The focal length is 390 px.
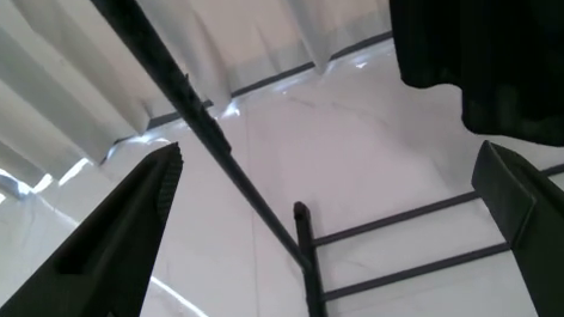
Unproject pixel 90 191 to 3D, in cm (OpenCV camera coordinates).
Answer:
(-70.0, 12.3, 143.8)

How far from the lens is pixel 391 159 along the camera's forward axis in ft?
3.466

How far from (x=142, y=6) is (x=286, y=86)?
1.743 feet

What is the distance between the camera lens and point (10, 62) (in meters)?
1.249

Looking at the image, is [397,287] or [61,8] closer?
[397,287]

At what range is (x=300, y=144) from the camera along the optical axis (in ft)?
3.983

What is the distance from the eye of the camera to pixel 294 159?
3.886 feet

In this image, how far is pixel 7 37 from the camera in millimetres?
1219

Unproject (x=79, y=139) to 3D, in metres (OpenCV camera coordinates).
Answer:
(-0.747, -0.070, 1.458)

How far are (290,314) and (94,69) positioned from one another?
1.051 m

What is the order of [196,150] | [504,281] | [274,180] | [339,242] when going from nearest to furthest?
[504,281], [339,242], [274,180], [196,150]

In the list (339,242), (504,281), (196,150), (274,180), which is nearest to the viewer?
(504,281)

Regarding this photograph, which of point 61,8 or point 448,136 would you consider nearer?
point 448,136

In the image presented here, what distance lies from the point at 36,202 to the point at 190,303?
901 millimetres

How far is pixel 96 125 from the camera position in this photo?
1.484 m

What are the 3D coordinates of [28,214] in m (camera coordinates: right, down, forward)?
(-0.956, 0.213, 1.485)

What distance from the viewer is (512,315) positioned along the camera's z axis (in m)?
0.722

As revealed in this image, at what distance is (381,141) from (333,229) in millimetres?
300

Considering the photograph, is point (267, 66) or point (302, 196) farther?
point (267, 66)

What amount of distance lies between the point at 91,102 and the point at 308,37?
80.3cm

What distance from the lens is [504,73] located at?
0.512 meters

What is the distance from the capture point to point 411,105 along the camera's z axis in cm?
115.0

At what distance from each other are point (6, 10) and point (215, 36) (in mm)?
603
